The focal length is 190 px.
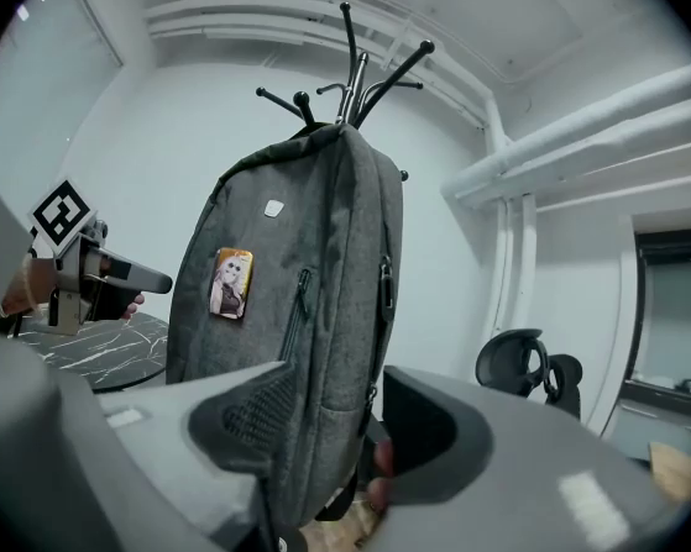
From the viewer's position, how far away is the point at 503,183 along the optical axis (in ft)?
3.022

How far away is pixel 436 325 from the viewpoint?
1279 mm

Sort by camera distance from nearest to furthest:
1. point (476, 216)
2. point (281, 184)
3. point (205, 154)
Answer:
point (281, 184) → point (205, 154) → point (476, 216)

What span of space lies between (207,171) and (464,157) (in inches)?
79.00

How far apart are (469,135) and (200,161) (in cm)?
223.4

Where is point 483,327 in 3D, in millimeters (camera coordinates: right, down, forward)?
(921, 349, 1064)

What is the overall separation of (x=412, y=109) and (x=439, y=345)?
193.3cm

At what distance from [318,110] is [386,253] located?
4.665 feet

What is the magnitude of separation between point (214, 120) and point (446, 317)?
2127 mm

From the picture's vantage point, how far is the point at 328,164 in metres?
0.162

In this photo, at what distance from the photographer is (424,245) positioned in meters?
1.231

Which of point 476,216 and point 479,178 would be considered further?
point 476,216

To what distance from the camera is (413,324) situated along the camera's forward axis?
121.8cm

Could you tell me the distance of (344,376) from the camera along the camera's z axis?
10.5cm

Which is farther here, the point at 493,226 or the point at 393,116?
the point at 493,226

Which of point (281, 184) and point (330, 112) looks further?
point (330, 112)

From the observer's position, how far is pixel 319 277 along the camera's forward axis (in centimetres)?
15.3

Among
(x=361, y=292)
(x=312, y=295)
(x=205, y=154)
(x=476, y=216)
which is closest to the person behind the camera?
(x=361, y=292)

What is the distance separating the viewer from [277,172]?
0.214m

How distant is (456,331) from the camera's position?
4.406 feet

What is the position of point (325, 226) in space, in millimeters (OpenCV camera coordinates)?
(-18, -44, 163)

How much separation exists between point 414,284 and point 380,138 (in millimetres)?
1049

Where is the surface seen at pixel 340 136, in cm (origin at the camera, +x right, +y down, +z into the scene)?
(-0.4, -12.4, 14.2)
